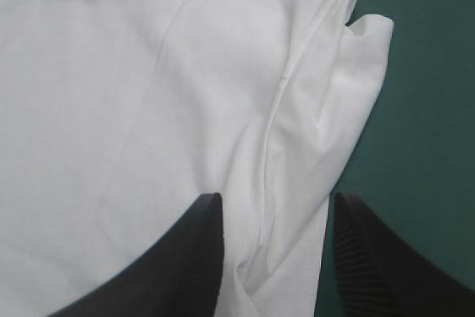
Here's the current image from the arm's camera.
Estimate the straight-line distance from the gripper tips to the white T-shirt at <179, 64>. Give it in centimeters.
Looks like 21.2 cm.
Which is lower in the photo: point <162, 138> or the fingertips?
In the photo, the fingertips appear lower than point <162, 138>.
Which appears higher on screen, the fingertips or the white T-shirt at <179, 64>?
The white T-shirt at <179, 64> is higher in the shot.
